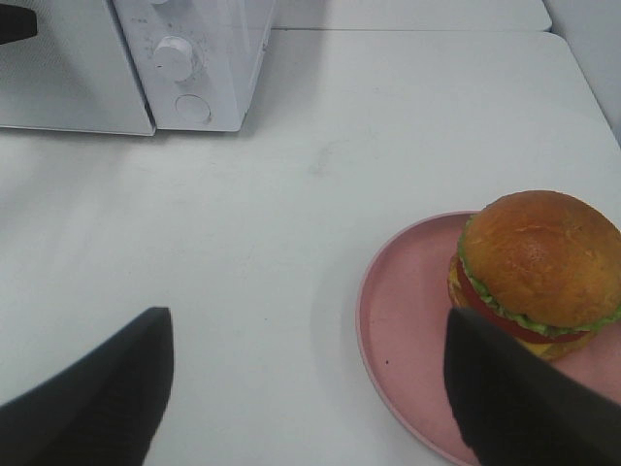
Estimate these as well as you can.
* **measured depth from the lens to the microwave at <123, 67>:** 47.8cm
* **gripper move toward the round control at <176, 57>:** left: 11.5cm, up: 4.8cm and forward: 36.6cm
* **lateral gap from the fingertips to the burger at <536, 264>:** right: 14.5cm
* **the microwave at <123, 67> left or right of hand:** left
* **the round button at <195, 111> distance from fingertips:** 43.1cm
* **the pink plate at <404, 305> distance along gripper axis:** 23.9cm
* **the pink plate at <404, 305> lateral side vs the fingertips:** right
